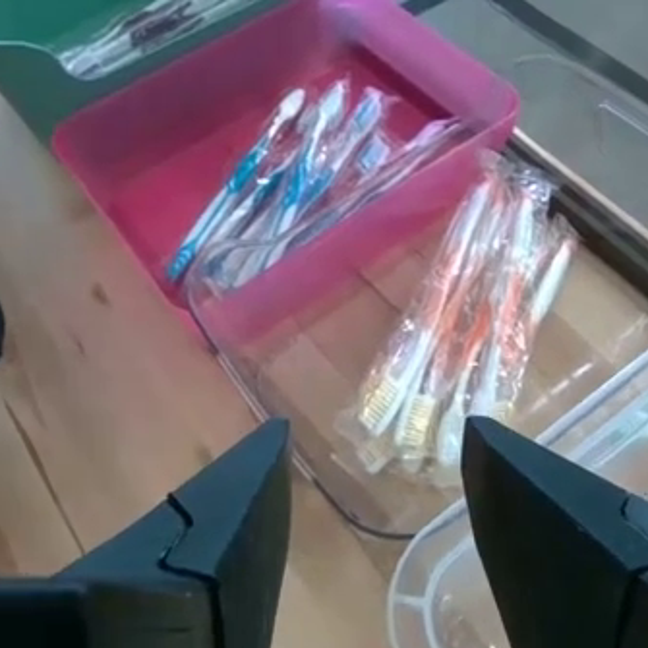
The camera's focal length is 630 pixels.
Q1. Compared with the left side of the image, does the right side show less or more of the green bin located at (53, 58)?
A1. less

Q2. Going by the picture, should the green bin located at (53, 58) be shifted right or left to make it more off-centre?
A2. left

